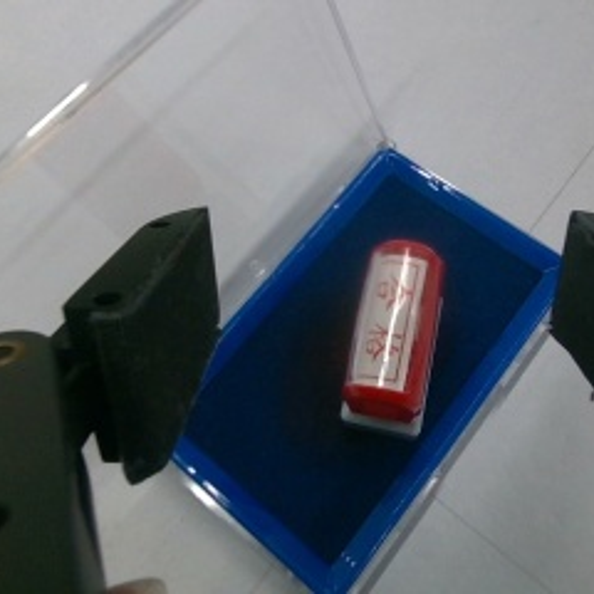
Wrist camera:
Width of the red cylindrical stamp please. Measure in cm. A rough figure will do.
The red cylindrical stamp: about 2cm.

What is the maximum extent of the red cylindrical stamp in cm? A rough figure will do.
About 5cm, I think.

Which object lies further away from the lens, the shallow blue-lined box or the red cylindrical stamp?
It's the shallow blue-lined box.

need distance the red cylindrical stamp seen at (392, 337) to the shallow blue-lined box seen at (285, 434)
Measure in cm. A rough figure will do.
Close to 5cm.

